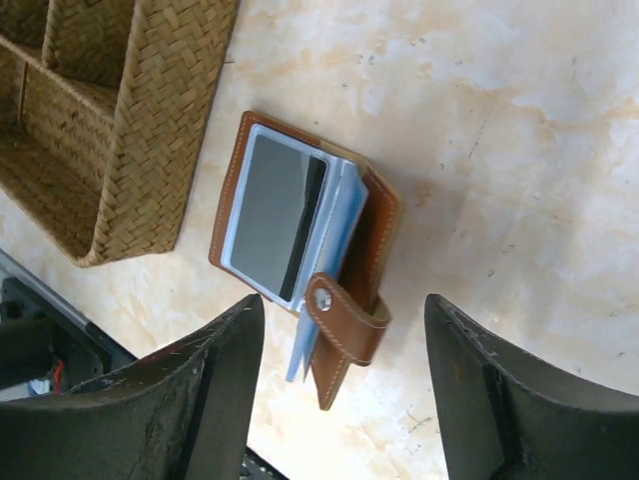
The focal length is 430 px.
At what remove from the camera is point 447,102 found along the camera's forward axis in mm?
198

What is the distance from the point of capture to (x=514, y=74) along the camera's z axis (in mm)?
180

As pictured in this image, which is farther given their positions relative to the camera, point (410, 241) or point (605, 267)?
point (410, 241)

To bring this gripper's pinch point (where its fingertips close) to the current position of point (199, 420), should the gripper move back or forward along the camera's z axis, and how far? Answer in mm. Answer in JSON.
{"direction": "back", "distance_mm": 64}

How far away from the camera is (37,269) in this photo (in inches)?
18.46

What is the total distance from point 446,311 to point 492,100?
0.374 ft

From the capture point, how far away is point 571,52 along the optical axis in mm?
166

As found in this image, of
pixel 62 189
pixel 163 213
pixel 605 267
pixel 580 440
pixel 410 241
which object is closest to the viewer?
pixel 580 440

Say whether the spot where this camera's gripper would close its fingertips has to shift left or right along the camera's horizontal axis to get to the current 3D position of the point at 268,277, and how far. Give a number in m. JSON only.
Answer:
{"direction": "left", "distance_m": 0.039}

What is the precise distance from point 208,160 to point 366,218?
0.148 m

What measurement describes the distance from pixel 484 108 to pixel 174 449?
0.585 feet

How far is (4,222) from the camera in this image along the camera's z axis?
1.646 ft

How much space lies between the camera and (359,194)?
19.6 cm

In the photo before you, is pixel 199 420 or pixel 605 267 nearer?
pixel 199 420

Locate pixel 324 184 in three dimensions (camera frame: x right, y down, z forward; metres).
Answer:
(0.003, -0.029, 0.230)

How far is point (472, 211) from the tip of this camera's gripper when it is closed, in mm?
87

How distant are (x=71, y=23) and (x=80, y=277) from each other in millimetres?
231

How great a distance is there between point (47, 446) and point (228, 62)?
0.267 m

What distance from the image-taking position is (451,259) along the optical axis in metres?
0.205

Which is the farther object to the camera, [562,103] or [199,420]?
[562,103]

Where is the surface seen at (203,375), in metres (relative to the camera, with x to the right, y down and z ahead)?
(-0.023, 0.027, 0.087)

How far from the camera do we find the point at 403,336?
0.225 m

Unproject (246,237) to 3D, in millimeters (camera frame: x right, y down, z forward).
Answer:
(-44, -1, 270)

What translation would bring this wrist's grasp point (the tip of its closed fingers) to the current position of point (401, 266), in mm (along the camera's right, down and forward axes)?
(34, -8, 73)

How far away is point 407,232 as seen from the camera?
0.715ft

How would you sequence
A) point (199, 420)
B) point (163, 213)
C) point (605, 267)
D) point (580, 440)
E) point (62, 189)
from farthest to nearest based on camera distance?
point (62, 189), point (163, 213), point (605, 267), point (199, 420), point (580, 440)

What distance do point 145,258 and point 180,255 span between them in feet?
0.145
